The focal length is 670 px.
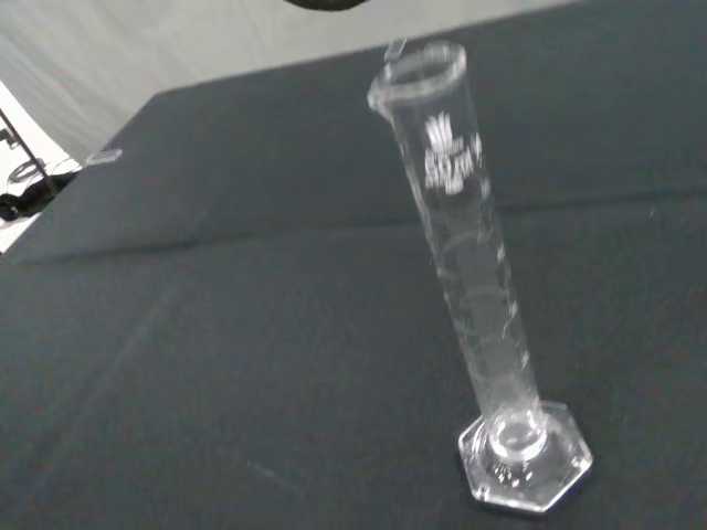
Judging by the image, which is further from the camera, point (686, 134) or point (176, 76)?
point (176, 76)

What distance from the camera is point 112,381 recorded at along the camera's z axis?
1.547 ft

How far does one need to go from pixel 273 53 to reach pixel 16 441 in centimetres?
77.7

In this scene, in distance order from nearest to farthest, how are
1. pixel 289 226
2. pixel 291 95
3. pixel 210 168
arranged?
pixel 289 226 < pixel 210 168 < pixel 291 95

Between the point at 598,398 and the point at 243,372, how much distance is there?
21.6 cm

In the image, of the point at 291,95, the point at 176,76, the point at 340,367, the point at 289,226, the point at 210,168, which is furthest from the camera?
the point at 176,76

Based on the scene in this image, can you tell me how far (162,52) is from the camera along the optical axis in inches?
47.55

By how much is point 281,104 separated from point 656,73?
0.378 meters

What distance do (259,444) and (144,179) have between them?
410 mm

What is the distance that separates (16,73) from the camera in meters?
1.474

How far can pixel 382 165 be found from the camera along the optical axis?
0.574 meters

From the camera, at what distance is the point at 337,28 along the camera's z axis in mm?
982

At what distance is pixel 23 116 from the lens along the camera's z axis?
156.8cm

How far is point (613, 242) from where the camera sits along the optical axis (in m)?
0.416

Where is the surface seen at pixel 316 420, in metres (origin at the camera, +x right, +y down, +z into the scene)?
(-0.023, 0.088, 0.386)

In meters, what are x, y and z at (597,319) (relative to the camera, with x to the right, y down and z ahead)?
(0.133, 0.030, 0.374)

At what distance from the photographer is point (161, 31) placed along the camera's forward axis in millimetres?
1174

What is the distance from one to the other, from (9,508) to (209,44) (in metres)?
0.893

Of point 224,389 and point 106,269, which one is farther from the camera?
point 106,269

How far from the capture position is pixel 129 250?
23.79 inches

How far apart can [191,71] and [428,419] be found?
0.999m

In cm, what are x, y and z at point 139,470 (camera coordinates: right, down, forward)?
(-12.8, 12.1, 40.1)

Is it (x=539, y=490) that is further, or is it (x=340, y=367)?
(x=340, y=367)
